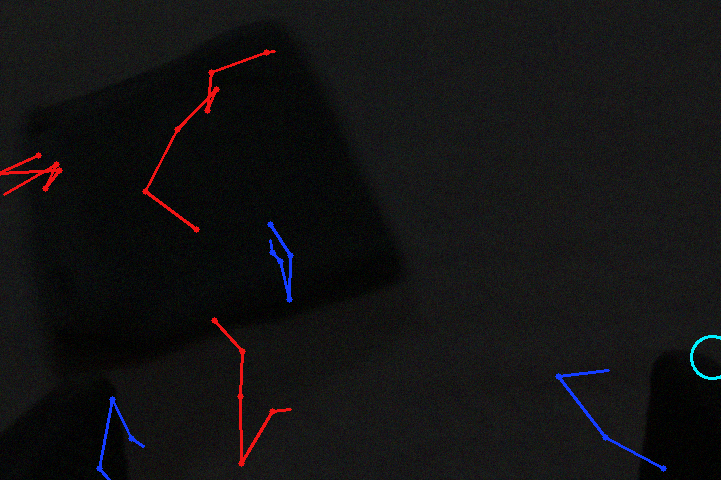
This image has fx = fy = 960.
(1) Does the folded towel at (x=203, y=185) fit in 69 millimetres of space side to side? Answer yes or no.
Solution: no
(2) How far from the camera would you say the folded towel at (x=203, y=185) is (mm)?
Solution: 414
